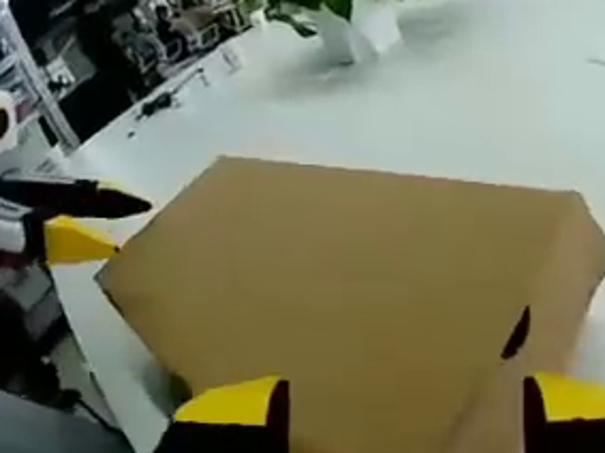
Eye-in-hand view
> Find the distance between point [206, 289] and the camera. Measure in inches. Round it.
Somewhere near 10 in.
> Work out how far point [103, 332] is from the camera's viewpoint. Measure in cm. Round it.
The depth is 45 cm.
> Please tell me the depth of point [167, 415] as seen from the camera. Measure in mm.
Its depth is about 312 mm.
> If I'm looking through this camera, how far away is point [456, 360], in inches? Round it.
5 in from the camera.
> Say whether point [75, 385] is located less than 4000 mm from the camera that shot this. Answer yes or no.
yes
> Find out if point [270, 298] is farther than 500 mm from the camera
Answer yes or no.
no
